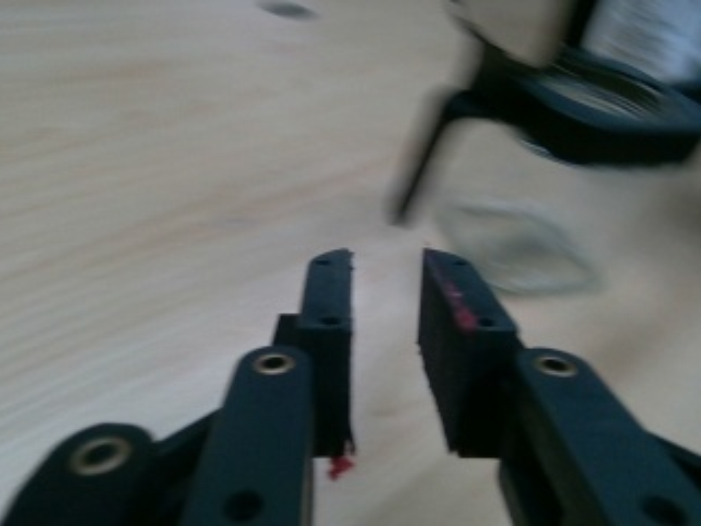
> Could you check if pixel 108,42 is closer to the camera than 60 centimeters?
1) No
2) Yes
2
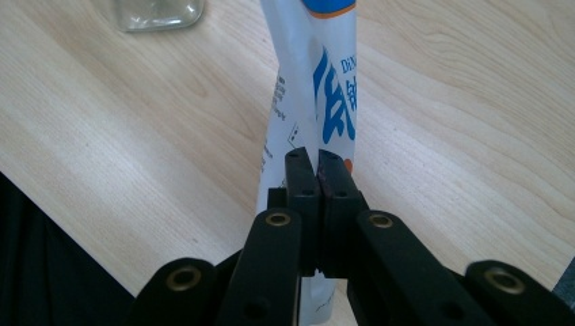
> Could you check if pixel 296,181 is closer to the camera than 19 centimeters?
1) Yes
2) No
1
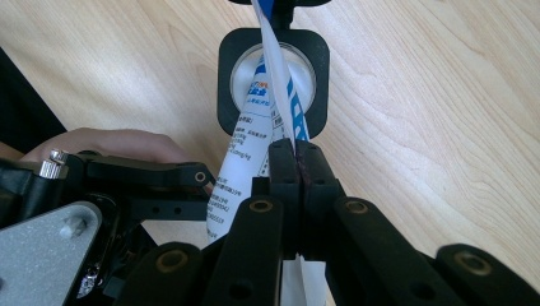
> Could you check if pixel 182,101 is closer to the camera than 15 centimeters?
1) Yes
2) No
2
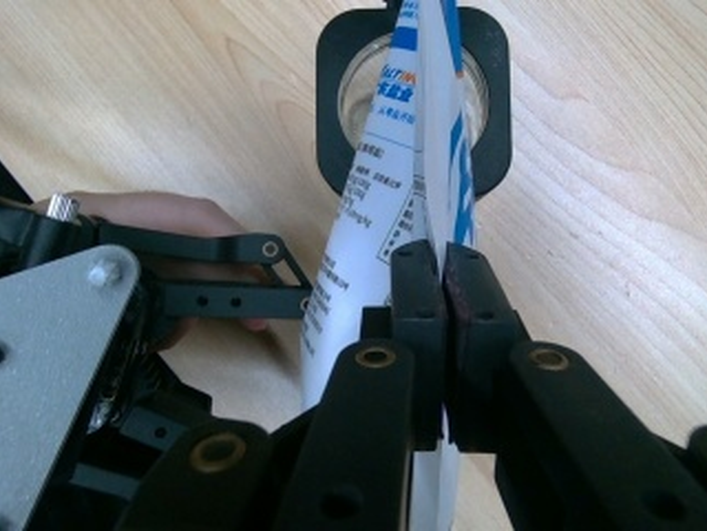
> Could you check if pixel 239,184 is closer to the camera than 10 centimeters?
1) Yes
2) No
2
